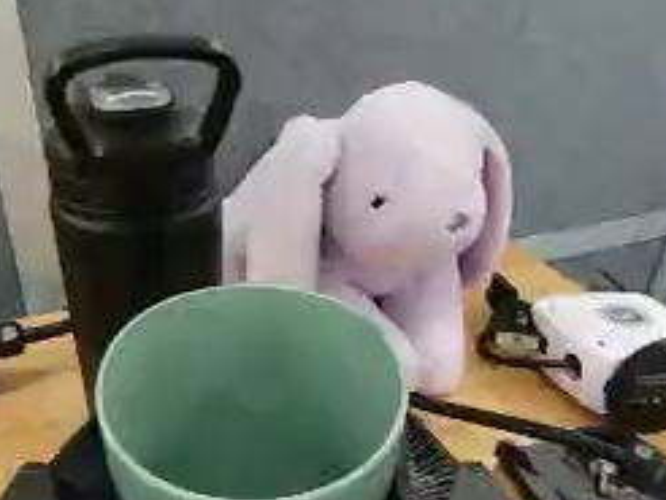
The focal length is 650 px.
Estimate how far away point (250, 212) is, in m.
0.443
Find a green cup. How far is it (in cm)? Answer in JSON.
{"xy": [247, 401], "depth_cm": 19.2}
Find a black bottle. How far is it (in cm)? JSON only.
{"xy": [128, 155], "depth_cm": 22.4}
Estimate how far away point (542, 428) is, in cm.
40.1
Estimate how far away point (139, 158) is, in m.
0.226
